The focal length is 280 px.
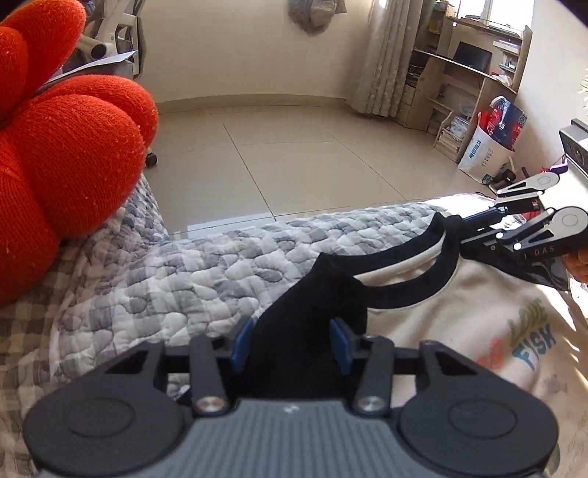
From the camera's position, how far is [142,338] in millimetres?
138

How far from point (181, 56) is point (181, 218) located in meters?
1.368

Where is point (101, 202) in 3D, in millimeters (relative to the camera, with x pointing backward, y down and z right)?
(-174, -44, -146)

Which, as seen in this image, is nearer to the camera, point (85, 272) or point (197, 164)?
point (85, 272)

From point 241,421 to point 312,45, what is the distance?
2.234 m

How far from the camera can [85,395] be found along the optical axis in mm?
51

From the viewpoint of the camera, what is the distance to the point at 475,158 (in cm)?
138.9

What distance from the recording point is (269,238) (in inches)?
8.98

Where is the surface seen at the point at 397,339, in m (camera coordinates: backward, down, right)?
(-0.161, 0.052, 0.069)

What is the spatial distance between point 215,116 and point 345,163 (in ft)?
3.011

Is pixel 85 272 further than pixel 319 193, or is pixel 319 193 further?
pixel 319 193

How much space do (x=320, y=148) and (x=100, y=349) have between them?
1406 millimetres

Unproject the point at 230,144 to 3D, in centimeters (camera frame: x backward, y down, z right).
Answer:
(-126.8, -57.0, -29.7)

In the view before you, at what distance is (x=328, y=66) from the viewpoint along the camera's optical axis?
174.1cm

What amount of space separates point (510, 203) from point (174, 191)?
1.010 m

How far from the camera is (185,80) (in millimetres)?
1497

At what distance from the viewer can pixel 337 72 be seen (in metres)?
1.801

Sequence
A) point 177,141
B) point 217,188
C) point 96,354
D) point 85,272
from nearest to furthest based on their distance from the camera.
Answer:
point 96,354 < point 85,272 < point 217,188 < point 177,141

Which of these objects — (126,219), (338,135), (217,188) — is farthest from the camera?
(338,135)

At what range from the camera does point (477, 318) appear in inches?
6.95

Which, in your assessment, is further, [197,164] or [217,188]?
[197,164]

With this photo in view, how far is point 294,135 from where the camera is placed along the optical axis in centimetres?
144.5

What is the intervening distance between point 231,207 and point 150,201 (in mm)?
544
